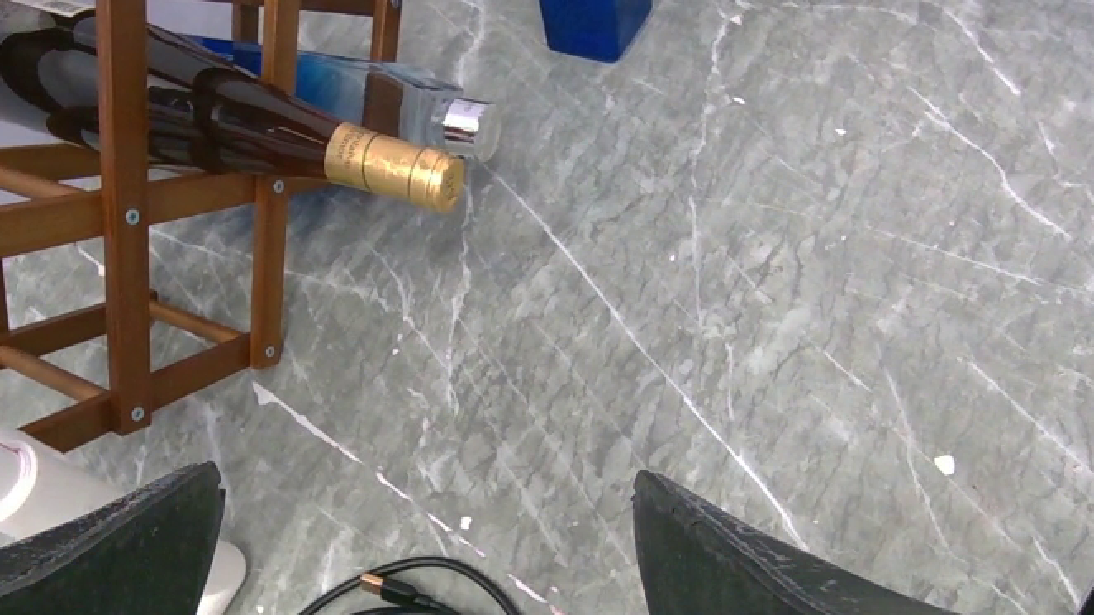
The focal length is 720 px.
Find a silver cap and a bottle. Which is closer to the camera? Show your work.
Silver cap: pixel (473, 116), depth ≈ 40.6 cm
Bottle: pixel (230, 124), depth ≈ 35.9 cm
Compare the depths: 35.9 < 40.6
Closer: bottle
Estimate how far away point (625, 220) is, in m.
0.452
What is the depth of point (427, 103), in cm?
41.3
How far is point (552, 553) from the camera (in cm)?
38.0
